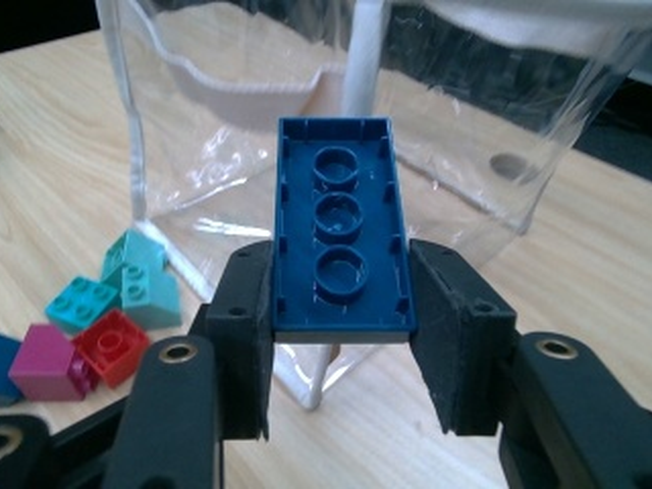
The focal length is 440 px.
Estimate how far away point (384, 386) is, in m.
0.269
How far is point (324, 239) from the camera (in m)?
0.105
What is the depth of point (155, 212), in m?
0.357
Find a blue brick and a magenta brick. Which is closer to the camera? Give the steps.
Blue brick: at (343, 300), depth ≈ 9.4 cm
Magenta brick: at (51, 373), depth ≈ 22.6 cm
Depths: 9.4 < 22.6
Answer: blue brick
